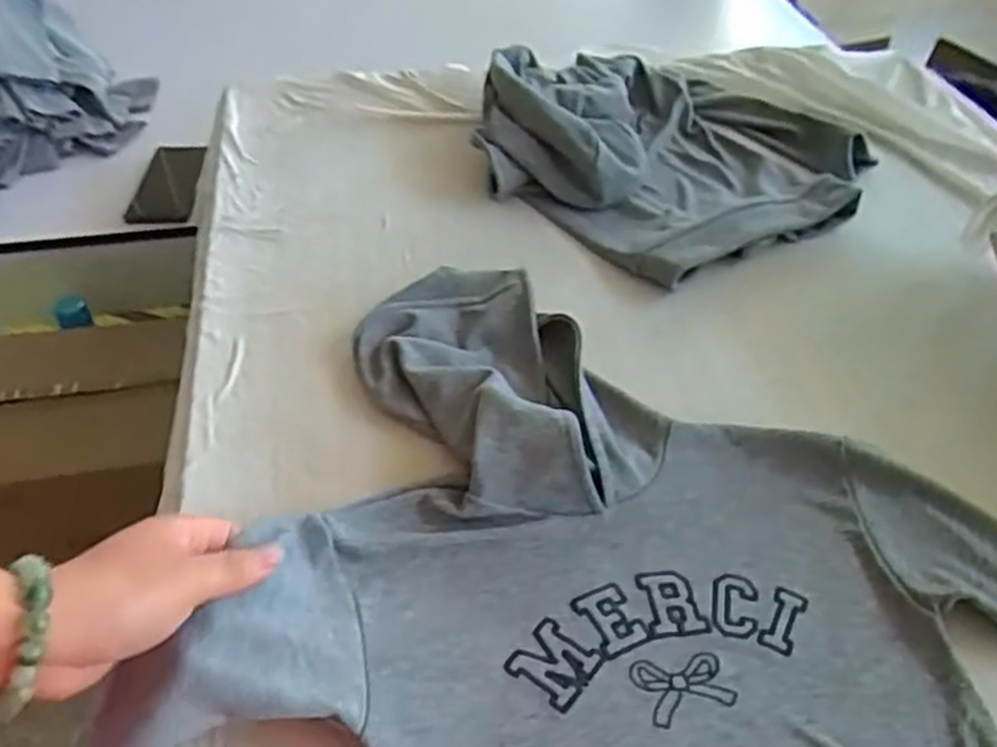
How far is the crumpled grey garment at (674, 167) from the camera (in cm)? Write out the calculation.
Endpoints: (484, 81), (857, 211)
True span ≈ 43.6 cm
Span in pixels = √((857 - 484)² + (211 - 81)²) = 395 px
Focal length ≈ 850 px
Depth = focal length · true span / span in pixels = 850 · 43.6 / 395 = 93.8 cm
